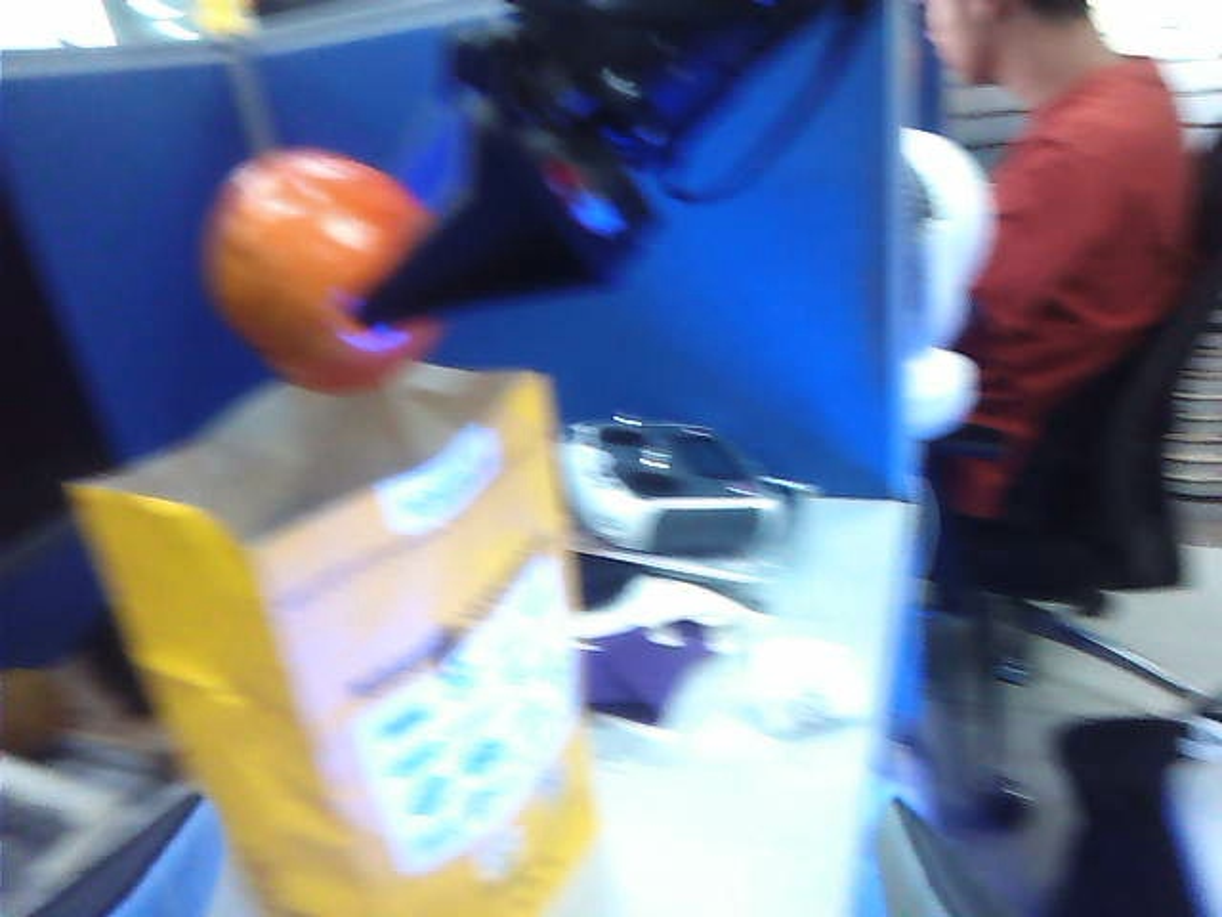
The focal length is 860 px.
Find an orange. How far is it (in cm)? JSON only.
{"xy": [308, 258], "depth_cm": 26.9}
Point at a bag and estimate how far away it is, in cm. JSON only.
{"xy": [384, 633], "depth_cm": 30.5}
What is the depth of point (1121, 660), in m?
1.559
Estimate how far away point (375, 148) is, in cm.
84.3
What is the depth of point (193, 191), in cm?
79.0
